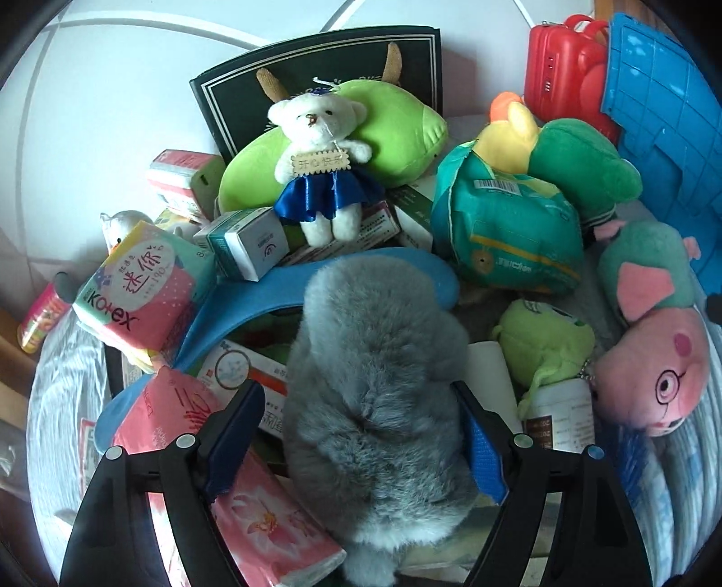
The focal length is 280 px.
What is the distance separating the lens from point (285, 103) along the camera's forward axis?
0.488 ft

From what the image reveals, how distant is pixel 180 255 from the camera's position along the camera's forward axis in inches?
5.87

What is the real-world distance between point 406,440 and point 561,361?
0.10 meters

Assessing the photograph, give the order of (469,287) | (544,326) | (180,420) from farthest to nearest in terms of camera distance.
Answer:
(469,287)
(544,326)
(180,420)

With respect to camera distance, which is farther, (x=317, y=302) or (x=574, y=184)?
(x=574, y=184)

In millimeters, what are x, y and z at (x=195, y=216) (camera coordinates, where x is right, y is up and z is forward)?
(-183, 105, 267)

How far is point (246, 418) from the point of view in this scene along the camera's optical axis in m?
0.09

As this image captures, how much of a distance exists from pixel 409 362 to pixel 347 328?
0.98 inches

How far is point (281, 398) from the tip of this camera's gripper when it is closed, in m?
0.05

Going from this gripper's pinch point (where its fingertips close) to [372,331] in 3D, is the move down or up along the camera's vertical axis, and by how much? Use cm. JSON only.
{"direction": "up", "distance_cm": 2.7}

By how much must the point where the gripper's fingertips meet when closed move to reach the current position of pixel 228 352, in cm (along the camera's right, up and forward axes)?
(-8.1, 0.7, 3.2)

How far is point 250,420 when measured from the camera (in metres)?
0.10

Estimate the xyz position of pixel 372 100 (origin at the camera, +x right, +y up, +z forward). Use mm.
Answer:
(13, 157, 167)

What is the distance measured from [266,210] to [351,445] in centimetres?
14.9

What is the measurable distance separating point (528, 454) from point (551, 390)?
0.08 metres

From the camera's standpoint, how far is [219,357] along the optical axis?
0.16m

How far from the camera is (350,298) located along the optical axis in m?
0.11

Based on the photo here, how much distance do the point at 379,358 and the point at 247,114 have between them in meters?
0.27

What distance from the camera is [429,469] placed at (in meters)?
0.07

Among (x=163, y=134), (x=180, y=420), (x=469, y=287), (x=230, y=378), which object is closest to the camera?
(x=180, y=420)

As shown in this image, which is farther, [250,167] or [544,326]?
[250,167]

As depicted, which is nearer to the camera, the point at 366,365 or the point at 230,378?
the point at 366,365

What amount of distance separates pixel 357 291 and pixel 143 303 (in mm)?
123

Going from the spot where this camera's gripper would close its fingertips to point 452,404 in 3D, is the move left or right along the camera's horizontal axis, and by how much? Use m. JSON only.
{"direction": "right", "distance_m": 0.036}

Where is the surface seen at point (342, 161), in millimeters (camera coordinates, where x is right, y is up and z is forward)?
(-9, 95, 163)

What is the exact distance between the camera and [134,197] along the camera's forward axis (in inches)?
12.15

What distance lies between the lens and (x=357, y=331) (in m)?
0.10
